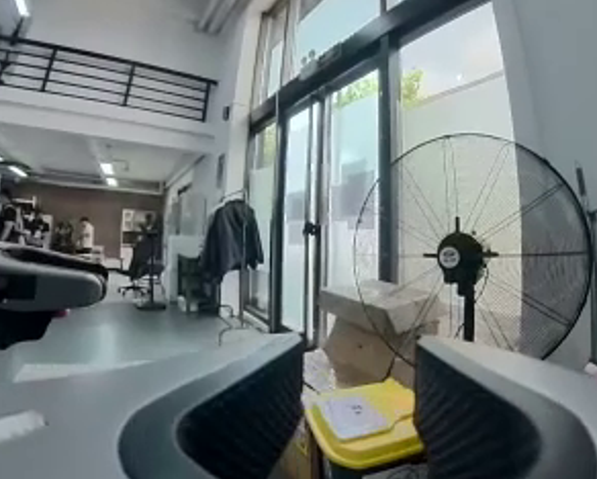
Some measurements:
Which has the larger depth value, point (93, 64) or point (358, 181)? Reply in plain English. Between point (93, 64) and point (358, 181), the more distant from the lens is point (93, 64).
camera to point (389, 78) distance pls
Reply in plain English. The distance from the camera to point (389, 78) is 1.85 meters.
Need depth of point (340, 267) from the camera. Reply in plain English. Point (340, 267) has a depth from the camera of 2.41 meters.
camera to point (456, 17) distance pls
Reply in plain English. From where the picture was taken, point (456, 17) is about 1.40 meters away.
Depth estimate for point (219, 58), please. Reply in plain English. Point (219, 58) lies at roughly 4.59 meters from the camera.
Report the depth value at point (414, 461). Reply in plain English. From the look of it, point (414, 461) is 0.78 meters from the camera.
